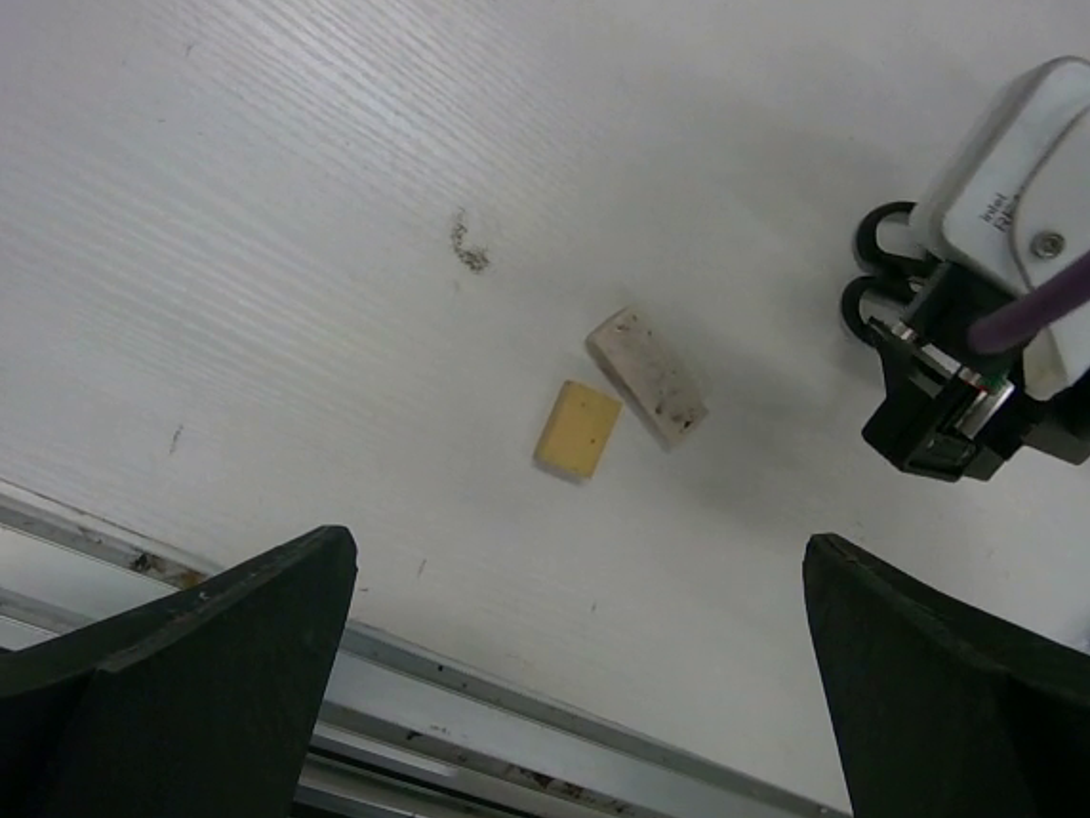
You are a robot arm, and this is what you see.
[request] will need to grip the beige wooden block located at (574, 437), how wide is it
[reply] 2 centimetres
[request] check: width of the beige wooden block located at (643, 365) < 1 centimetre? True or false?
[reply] false
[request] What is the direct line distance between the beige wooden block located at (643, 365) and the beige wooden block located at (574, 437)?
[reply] 4 centimetres
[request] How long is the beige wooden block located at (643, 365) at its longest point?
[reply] 5 centimetres
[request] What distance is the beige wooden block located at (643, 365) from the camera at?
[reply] 29 centimetres
